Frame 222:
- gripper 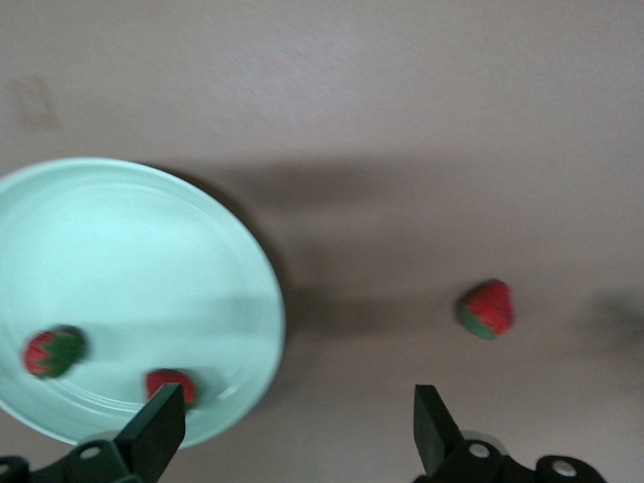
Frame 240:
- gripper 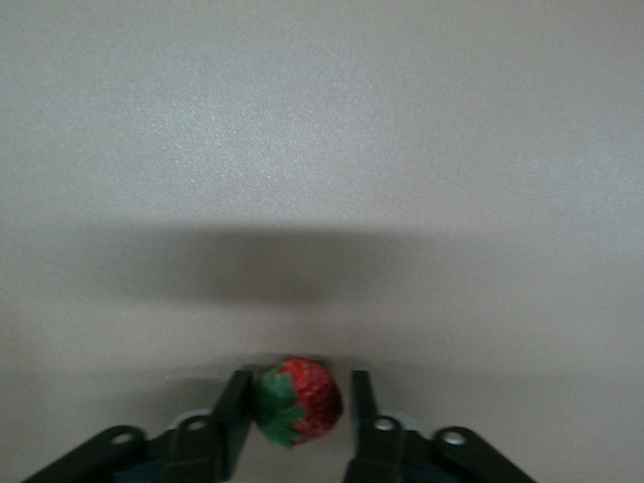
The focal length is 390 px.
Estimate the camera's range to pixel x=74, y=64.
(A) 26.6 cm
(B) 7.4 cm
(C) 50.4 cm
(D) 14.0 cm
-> (D)
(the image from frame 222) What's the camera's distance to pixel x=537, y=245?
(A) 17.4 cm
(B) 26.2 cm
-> (B)
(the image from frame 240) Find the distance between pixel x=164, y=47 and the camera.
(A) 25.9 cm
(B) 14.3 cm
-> (B)
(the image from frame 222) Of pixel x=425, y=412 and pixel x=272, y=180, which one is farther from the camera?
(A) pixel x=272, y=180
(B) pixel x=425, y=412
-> (A)
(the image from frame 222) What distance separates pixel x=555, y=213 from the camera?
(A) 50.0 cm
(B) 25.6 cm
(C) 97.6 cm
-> (B)
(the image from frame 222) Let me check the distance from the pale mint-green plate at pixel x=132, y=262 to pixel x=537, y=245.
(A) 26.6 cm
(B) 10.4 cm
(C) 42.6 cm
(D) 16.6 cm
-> (A)
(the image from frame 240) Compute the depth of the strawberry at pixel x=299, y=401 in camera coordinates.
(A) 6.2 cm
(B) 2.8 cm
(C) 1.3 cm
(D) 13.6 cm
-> (D)
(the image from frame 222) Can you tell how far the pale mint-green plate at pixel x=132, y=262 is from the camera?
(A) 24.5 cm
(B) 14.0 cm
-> (A)
